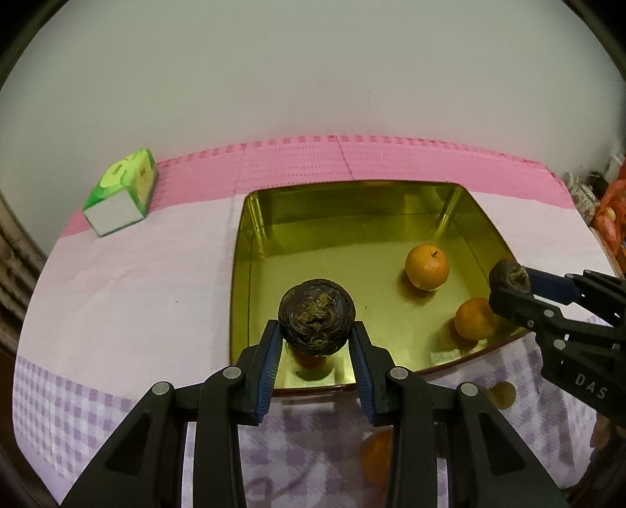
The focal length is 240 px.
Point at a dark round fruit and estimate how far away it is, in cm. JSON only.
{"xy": [317, 319], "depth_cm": 10.6}
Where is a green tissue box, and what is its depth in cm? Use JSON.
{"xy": [121, 193], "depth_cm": 22.9}
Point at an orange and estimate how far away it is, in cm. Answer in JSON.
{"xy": [377, 455], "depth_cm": 10.4}
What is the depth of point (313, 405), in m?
0.15
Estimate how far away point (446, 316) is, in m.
0.18
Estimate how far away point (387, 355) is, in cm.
8.9
